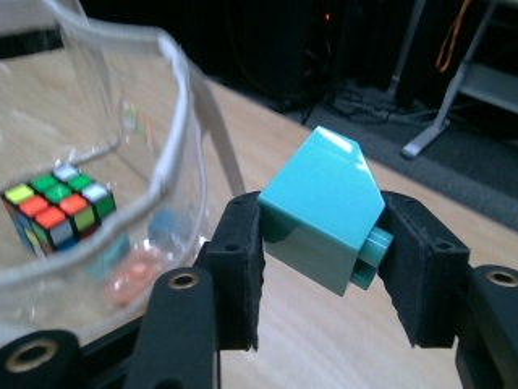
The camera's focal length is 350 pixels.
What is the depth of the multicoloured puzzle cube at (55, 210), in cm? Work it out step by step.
True size ~ 7.2 cm
Endpoints: (17, 228), (105, 187)
Size in pixels = sqrt((105 - 17)**2 + (228 - 187)**2) = 97 px
Distance from the camera = focal length * true size / size in pixels = 350 * 7.2 / 97 = 26.0 cm
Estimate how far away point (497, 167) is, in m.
1.732
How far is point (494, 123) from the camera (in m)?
1.925
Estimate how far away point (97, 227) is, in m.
0.284
